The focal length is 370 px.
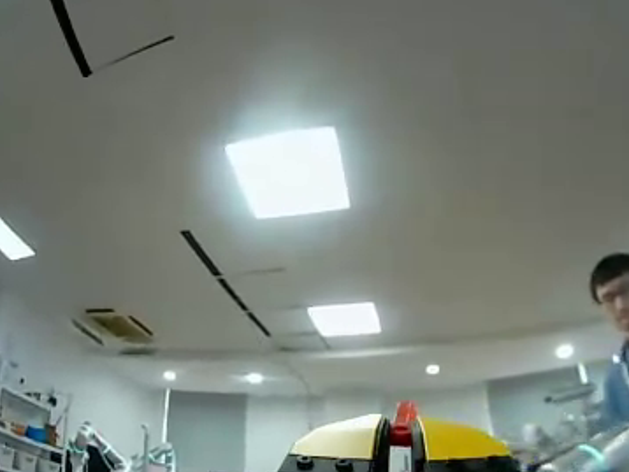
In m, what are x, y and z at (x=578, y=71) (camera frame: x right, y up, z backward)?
(1.182, 0.823, -1.302)

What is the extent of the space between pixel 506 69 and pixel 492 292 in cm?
213.4

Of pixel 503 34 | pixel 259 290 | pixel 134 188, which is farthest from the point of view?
pixel 259 290

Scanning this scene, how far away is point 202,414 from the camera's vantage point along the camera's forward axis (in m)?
5.576

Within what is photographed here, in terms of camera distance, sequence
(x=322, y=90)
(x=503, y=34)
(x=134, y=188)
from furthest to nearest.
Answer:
1. (x=134, y=188)
2. (x=322, y=90)
3. (x=503, y=34)

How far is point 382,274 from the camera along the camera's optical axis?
2.791 metres

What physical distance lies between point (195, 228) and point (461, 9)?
203.9cm

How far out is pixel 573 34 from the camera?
116.5 cm

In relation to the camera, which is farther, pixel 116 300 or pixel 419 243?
pixel 116 300

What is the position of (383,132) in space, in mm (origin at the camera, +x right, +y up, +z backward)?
(330, 520, -1788)

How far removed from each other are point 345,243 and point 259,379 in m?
3.127

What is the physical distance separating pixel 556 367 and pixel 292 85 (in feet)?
17.360

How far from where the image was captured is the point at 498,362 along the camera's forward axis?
4114 mm

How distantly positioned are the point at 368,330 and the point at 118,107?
9.495ft

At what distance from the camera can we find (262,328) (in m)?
3.641

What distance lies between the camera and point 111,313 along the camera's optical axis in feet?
11.776

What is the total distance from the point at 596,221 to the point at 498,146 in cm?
117.2

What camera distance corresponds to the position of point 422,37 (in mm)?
1357

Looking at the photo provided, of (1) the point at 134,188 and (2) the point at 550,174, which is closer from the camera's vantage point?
(2) the point at 550,174

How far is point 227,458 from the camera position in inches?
197.64

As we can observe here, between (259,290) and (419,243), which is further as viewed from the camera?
(259,290)

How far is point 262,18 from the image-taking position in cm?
135.7

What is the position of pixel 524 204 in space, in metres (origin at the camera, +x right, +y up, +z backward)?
(1.312, 0.218, -2.082)
